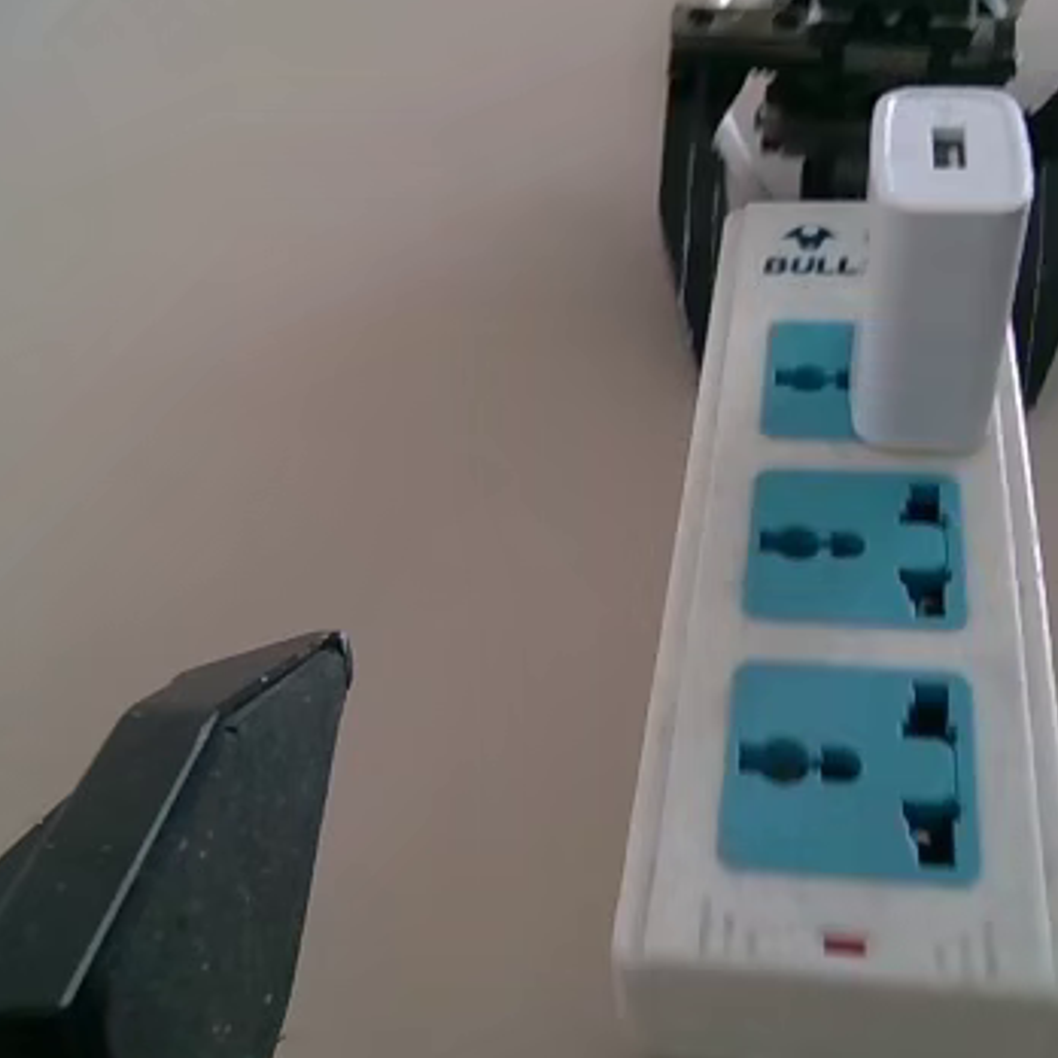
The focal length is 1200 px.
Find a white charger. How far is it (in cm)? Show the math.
Location: (937, 262)
Opposite edges: (935, 448), (955, 90)
Apparent size = √((955 - 935)² + (448 - 90)²) = 359 px
Actual size ≈ 5.2 cm
Distance = focal length × actual size / apparent size = 1200 × 5.2 / 359 = 17.4 cm
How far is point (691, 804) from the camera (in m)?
0.15
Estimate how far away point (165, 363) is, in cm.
30.2
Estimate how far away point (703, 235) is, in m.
0.26
